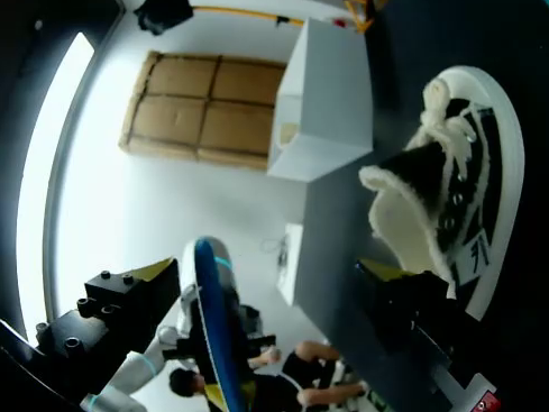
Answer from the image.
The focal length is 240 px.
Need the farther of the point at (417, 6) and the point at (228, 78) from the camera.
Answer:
Looks like the point at (228, 78).
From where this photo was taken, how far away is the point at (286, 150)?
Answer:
463 millimeters or so.
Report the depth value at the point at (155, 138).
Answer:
I'd say 1391 millimeters.
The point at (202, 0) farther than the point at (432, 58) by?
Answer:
1227 millimeters behind.
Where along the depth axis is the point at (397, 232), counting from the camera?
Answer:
About 191 millimeters.
